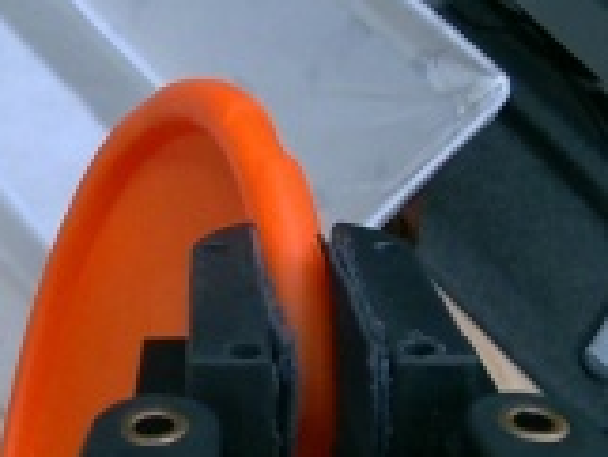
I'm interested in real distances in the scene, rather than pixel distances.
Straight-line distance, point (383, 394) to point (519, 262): 1.739m.
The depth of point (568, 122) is 2.117m.
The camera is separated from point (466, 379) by 0.080m.
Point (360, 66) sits 0.500m from the camera.
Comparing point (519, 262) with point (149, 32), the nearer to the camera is point (149, 32).
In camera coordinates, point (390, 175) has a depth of 0.516m.
